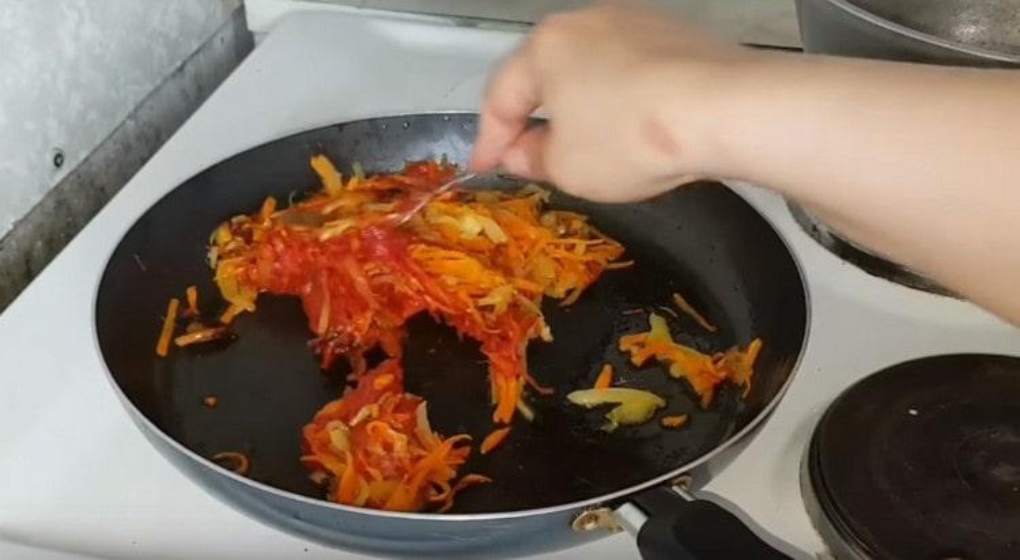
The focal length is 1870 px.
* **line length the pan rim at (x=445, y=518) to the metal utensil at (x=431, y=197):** 226 mm
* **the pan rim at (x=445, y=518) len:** 259 mm
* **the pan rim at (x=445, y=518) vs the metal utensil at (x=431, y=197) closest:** The pan rim
